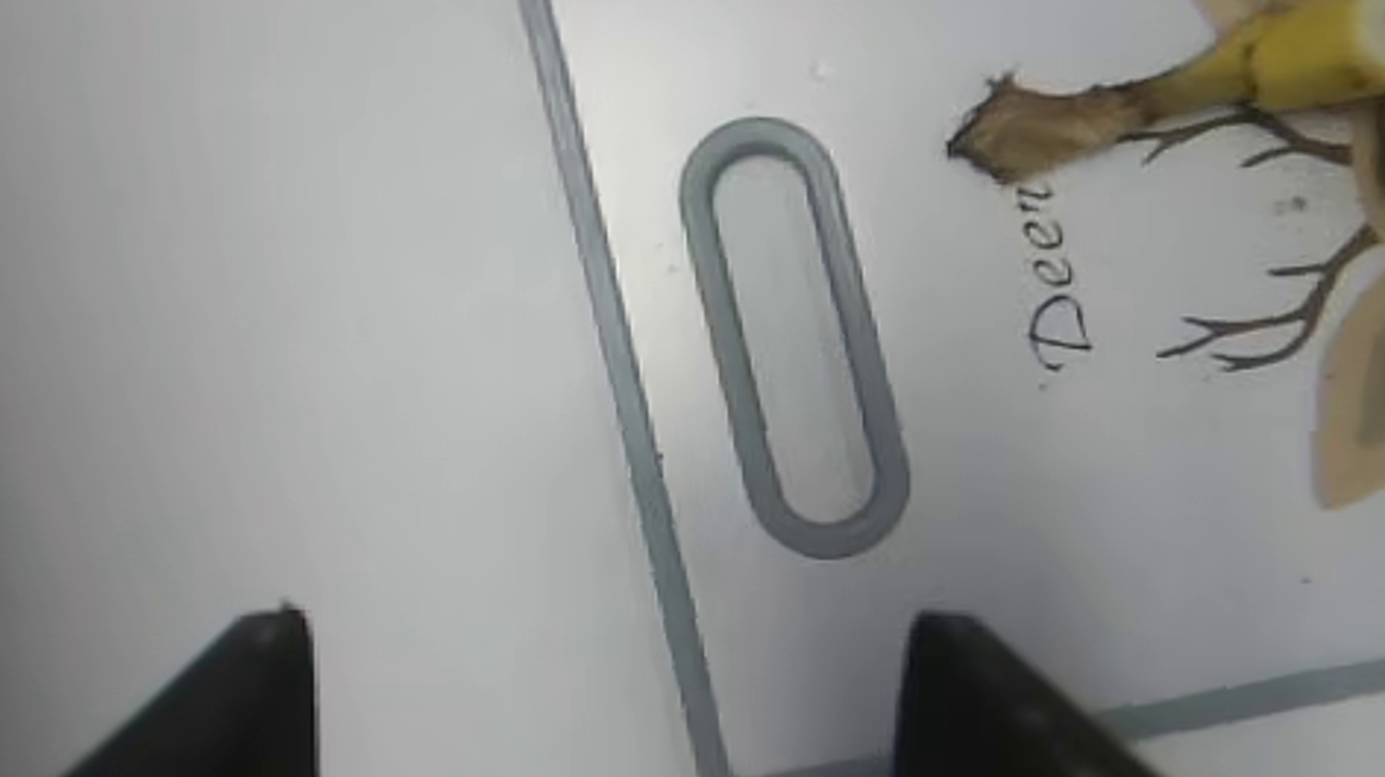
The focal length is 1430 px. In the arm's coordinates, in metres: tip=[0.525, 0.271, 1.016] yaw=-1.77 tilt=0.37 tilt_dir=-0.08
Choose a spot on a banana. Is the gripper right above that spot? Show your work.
Banana: pixel (1380, 30)
Spot straight below the gripper: (634, 477)
Offset right in the image ≈ 0.162 m
Offset up in the image ≈ 0.103 m
Image right, in the arm's axes = (cos(yaw), sin(yaw)) = (cos(-1.77), sin(-1.77)) = (-0.198, -0.980)
Image up, in the arm's axes = (-sin(yaw), cos(yaw)) = (0.980, -0.198)
Move = offset right × image right + offset up × image up = 0.162 × (-0.198, -0.980) + 0.103 × (0.980, -0.198) = (0.069, -0.179) m
Target = tip + move = (0.525, 0.271) + (0.069, -0.179) = (0.594, 0.092) m
Length of the move = √(0.069² + (-0.179)²) = 0.192 m
Lined up (within 0.02 m)? 0.192 ≥ 0.02, so no
